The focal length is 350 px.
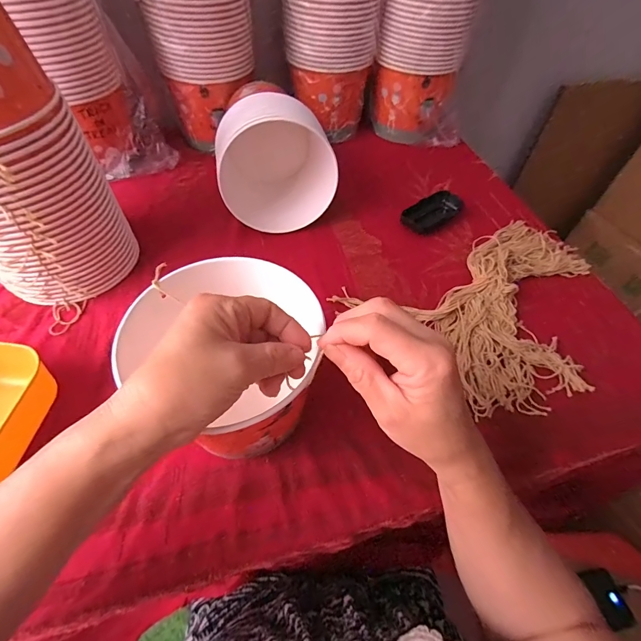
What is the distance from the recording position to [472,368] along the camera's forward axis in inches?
16.10

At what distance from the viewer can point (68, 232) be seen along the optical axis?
40.7 centimetres

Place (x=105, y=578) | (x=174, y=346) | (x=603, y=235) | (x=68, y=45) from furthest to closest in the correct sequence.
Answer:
1. (x=603, y=235)
2. (x=68, y=45)
3. (x=105, y=578)
4. (x=174, y=346)

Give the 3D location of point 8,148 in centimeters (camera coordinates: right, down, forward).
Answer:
(-29.1, -16.0, 32.9)

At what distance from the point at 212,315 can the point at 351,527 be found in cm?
24.4

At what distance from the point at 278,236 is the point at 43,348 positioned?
1.102 ft

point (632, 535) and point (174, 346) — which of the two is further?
point (632, 535)

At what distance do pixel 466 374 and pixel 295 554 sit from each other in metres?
0.256

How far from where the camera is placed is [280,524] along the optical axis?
0.322m

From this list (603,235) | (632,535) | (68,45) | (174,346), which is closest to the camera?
(174,346)

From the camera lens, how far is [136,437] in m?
0.184

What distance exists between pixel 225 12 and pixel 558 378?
2.263ft

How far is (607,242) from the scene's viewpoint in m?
1.180

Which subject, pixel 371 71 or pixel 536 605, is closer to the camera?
pixel 536 605

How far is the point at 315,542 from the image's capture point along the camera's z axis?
0.319 m

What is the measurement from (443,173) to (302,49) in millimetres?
332

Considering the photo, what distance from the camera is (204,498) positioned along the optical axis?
1.090 ft

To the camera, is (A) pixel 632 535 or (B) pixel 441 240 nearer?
(B) pixel 441 240

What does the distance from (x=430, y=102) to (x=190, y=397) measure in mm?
727

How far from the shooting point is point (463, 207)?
611mm

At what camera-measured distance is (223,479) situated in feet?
1.121

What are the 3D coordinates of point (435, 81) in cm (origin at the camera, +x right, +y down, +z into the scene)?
(21.1, -43.9, 65.0)

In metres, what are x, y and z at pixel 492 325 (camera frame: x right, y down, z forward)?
(0.218, 0.007, 0.447)
